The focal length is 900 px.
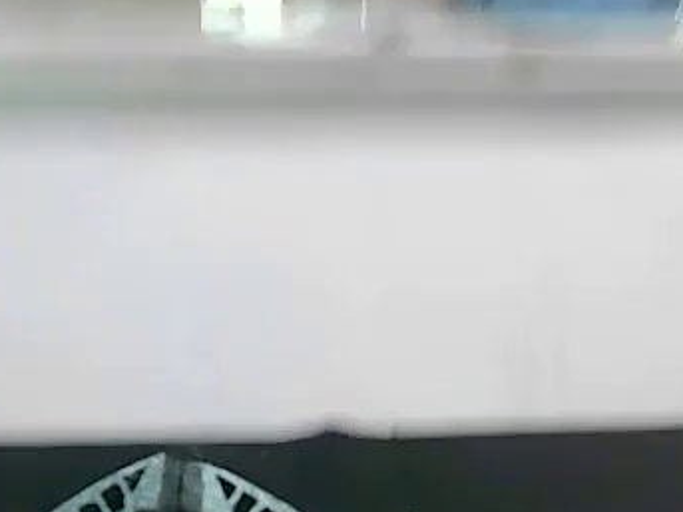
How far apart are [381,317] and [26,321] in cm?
25.5

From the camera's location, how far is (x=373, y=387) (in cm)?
68.5

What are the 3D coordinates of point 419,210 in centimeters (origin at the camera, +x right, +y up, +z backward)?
(5.4, 3.2, -65.1)

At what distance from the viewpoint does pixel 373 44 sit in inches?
24.43

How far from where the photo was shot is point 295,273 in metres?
0.642

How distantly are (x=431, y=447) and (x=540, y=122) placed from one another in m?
0.235

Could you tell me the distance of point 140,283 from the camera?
0.611 metres

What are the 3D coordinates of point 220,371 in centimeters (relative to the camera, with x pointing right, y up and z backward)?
(-8.8, -8.4, -64.8)

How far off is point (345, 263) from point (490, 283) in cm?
11.2

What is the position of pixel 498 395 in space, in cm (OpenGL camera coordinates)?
(12.1, -10.8, -71.5)

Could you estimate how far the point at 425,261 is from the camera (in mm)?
666

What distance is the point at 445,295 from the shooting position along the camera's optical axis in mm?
678

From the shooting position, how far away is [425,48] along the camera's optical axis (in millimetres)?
625

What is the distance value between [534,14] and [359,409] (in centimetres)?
30.6

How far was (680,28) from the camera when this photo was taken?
672mm

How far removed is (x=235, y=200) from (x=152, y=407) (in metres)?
0.166

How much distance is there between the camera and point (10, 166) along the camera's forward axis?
22.28 inches

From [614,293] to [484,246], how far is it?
0.111 m
